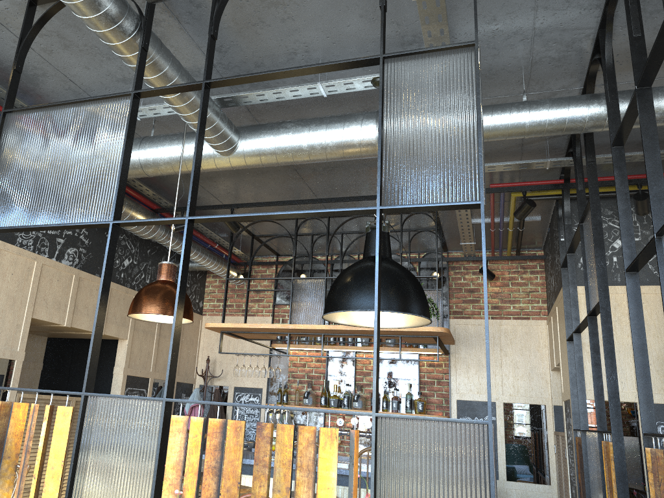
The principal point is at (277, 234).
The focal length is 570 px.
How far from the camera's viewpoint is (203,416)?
7137 millimetres

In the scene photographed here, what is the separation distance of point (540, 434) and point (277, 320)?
10.4 feet

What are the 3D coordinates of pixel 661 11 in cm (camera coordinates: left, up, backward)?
(-180, 105, -268)

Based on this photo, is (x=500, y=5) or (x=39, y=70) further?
(x=39, y=70)

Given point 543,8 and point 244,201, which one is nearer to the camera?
point 543,8

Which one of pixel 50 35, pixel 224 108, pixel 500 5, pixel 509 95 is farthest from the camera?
pixel 224 108

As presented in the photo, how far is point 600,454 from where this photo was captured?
323 cm

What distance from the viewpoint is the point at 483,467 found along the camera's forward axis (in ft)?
5.25

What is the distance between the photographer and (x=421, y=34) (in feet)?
9.72

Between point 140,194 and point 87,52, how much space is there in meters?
2.07

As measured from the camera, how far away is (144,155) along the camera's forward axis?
12.6 ft

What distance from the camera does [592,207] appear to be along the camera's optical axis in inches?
127

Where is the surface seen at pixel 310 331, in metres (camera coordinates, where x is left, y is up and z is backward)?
(-0.31, -0.92, -5.39)

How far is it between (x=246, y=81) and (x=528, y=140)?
2510 mm

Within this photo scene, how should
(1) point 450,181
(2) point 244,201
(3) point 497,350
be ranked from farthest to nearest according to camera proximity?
(3) point 497,350, (2) point 244,201, (1) point 450,181

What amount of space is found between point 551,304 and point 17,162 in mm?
5124

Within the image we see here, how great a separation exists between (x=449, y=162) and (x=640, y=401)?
1339 mm

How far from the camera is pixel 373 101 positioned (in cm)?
363

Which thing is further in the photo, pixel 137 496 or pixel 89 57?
pixel 89 57

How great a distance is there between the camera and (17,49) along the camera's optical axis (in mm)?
2809

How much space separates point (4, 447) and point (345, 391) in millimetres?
4951

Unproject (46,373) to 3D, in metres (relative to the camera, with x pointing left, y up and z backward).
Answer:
(2.81, -1.69, -6.94)

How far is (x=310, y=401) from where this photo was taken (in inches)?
260
